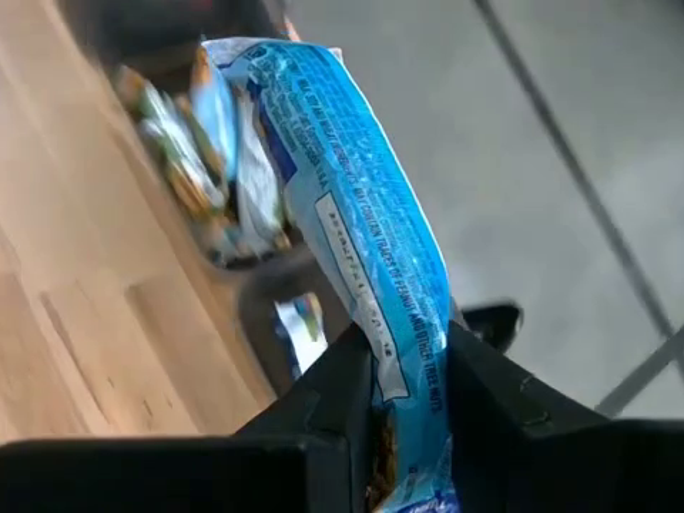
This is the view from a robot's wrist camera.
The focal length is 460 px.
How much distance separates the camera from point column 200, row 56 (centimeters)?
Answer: Somewhere near 34.7 cm.
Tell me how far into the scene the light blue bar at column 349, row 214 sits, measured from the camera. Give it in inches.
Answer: Somewhere near 3.7 in.
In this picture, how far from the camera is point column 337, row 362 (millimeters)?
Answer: Depth: 80 mm.
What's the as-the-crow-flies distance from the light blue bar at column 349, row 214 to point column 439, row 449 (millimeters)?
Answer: approx 49 mm
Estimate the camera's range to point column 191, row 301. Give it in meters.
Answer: 0.344 m.
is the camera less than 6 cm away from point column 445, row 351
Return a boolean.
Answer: false
